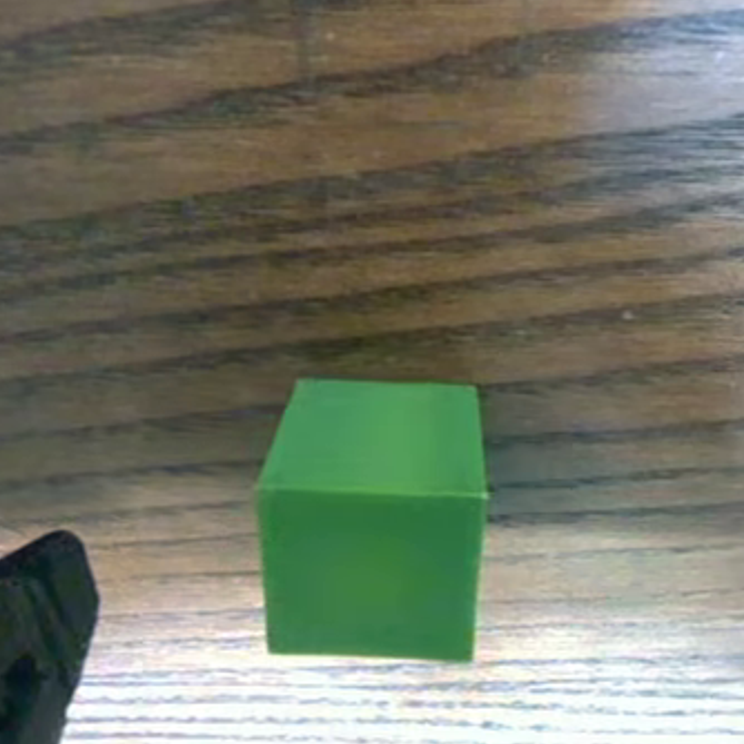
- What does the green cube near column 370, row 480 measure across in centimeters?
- ~2.5 cm
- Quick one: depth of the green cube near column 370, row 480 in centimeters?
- ~8.3 cm
